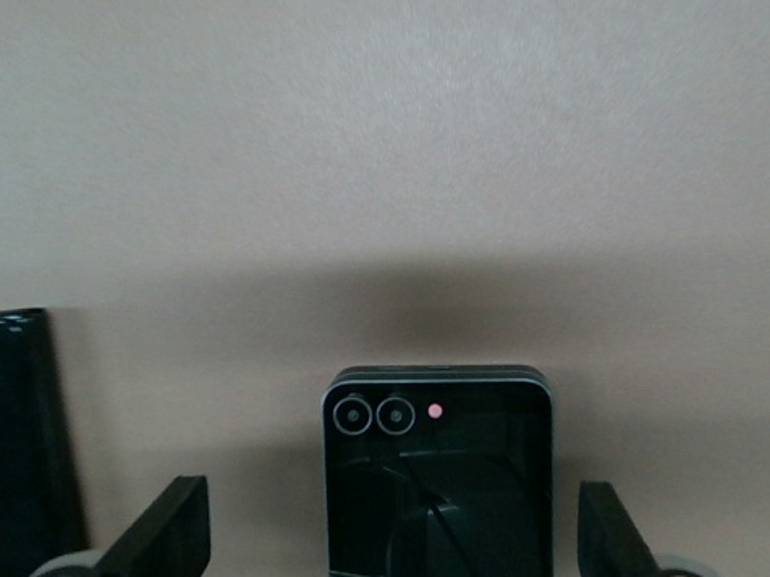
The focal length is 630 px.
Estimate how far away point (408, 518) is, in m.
0.181
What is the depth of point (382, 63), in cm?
19.1
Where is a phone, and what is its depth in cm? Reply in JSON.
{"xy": [437, 496], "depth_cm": 18.0}
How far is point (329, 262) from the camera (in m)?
0.198
